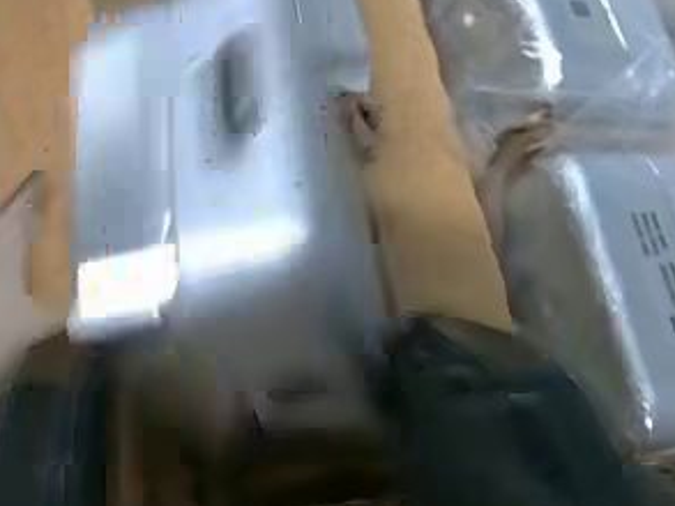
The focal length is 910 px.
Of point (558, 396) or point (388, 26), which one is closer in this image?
point (558, 396)

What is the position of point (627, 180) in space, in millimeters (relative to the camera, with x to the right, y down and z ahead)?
(36, -9, 125)

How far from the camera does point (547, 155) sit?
4.94 inches

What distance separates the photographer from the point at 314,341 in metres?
0.08

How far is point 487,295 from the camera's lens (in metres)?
0.12

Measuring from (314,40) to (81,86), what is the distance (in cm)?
4.4

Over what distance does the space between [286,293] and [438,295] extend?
0.04 m

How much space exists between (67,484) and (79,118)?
1.36 inches

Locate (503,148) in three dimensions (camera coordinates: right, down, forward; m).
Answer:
(0.022, -0.014, 0.129)

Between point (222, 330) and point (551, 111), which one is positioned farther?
point (551, 111)

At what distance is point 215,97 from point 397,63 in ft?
0.18

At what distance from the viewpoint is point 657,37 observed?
139 mm

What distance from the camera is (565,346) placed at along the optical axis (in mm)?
119

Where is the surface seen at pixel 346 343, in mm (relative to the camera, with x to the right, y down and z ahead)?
(1, 8, 84)

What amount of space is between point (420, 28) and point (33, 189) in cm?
6.0

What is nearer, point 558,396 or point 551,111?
point 558,396

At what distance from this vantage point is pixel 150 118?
81 millimetres

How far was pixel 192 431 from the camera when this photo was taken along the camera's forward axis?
9.1 centimetres

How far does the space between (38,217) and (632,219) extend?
0.244 feet

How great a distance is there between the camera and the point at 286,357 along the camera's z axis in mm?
83

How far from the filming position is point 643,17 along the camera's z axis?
14.0 centimetres
